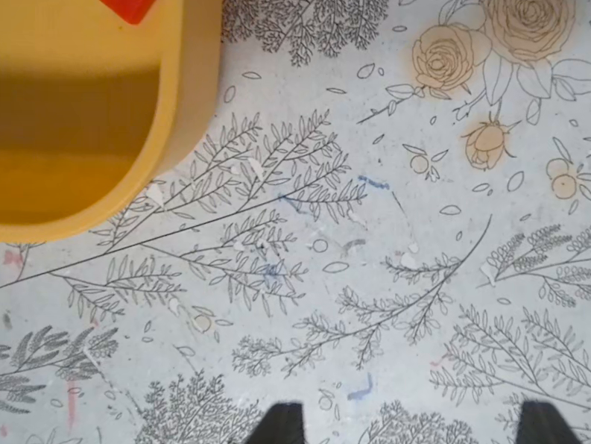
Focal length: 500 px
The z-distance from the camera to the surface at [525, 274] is 21.1 centimetres.
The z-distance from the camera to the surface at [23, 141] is 24.5 centimetres.
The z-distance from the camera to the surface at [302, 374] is 24.3 centimetres.
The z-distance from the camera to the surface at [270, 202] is 23.0 centimetres.
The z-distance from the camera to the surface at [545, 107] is 19.4 centimetres.
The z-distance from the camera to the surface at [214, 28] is 20.2 centimetres.
